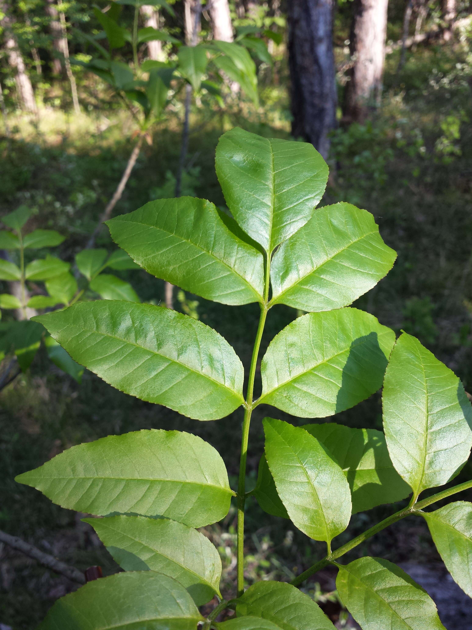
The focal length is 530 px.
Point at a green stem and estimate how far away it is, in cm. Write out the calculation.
Location: (247, 425)
Edges: (240, 594), (267, 256)
Apparent span = sqrt((267 - 240)^2 + (594 - 256)^2) = 339 px
Real span: about 15.1 cm
Depth = focal length * real span / apparent span = 530 * 15.1 / 339 = 23.6 cm
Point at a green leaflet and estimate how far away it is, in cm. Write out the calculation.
Location: (138, 478)
Edges: (17, 476), (227, 480)
Apparent span = sqrt((227 - 17)^2 + (480 - 476)^2) = 210 px
Real span: about 8.9 cm
Depth = focal length * real span / apparent span = 530 * 8.9 / 210 = 22.5 cm
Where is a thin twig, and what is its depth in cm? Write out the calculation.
Location: (117, 192)
Edges: (89, 247), (142, 135)
Apparent span = sqrt((142 - 89)^2 + (247 - 135)^2) = 124 px
Real span: about 15.0 cm
Depth = focal length * real span / apparent span = 530 * 15.0 / 124 = 64.1 cm
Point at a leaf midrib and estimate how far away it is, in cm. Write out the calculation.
Location: (161, 355)
Edges: (70, 325), (242, 399)
Apparent span = sqrt((242 - 70)^2 + (399 - 325)^2) = 187 px
Real span: about 8.1 cm
Depth = focal length * real span / apparent span = 530 * 8.1 / 187 = 23.0 cm
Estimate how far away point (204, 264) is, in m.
0.237
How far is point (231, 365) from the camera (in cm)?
23.7
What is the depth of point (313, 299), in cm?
23.9
